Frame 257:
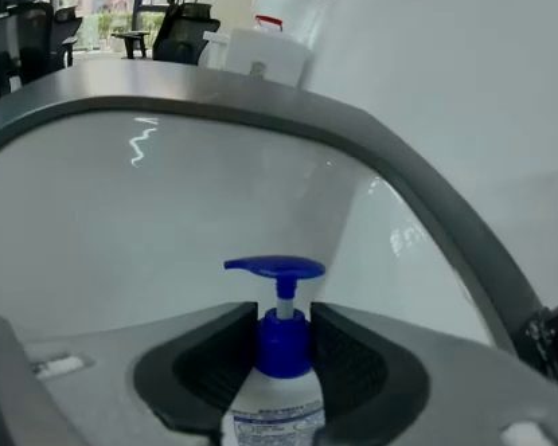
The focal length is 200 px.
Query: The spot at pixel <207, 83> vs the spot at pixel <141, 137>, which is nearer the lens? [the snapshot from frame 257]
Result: spot at pixel <141, 137>
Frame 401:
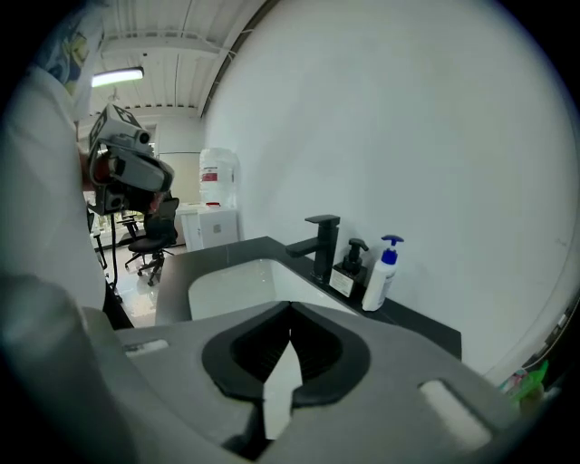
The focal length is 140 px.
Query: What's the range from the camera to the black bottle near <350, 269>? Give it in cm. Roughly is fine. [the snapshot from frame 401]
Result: 31
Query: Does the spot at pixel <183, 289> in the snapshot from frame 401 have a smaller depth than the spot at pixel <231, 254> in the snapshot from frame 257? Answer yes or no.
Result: no
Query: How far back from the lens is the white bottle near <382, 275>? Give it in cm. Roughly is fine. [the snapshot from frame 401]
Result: 24
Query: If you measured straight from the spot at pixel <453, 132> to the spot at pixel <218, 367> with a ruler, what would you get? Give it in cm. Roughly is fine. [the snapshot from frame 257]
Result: 31
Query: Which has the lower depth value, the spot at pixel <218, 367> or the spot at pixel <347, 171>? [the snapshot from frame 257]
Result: spot at pixel <218, 367>
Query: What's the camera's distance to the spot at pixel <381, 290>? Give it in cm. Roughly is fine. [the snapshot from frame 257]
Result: 15
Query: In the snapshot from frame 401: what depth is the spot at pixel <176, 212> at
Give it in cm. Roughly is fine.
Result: 129
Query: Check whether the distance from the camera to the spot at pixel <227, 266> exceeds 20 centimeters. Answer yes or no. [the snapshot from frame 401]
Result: yes
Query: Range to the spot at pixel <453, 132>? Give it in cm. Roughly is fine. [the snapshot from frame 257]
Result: 18
